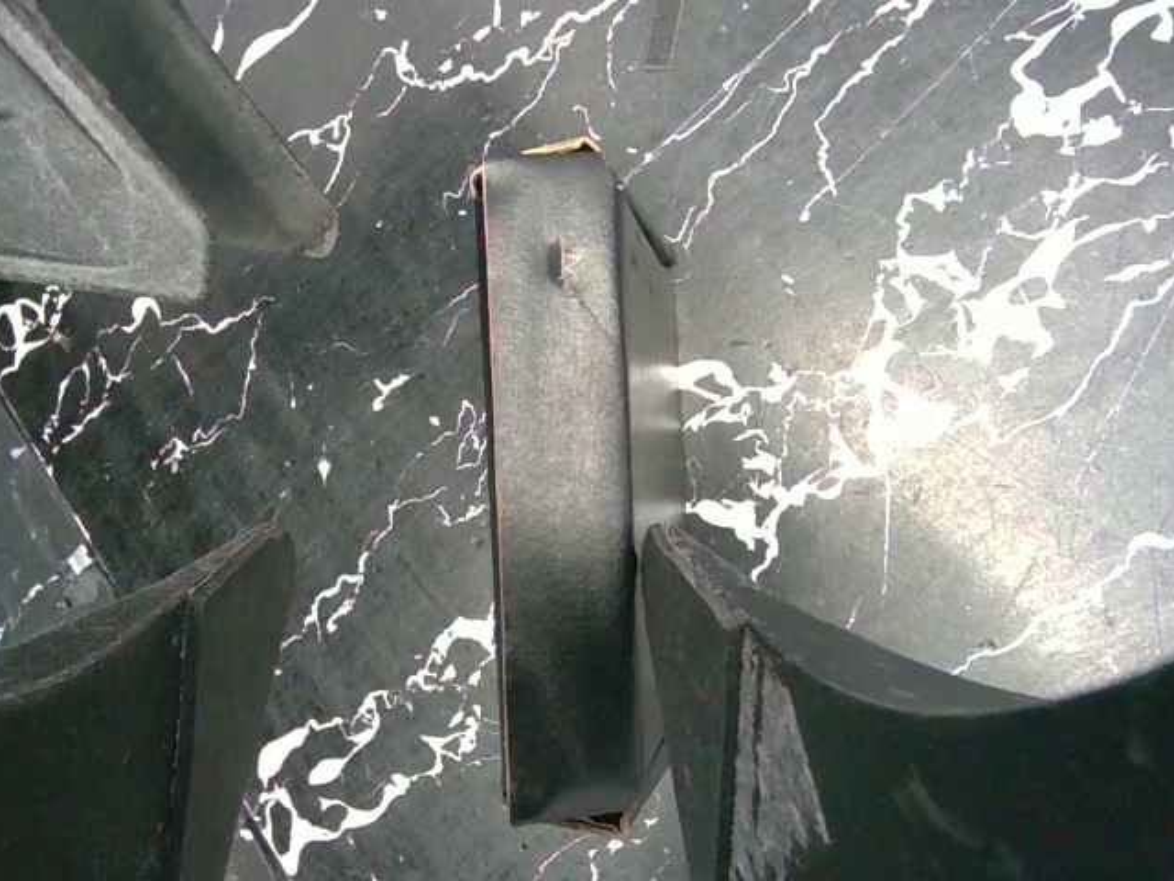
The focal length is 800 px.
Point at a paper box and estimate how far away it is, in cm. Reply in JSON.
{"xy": [560, 496], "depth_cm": 14.4}
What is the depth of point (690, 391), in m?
0.225
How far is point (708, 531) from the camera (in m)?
0.222
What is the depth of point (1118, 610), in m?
0.189
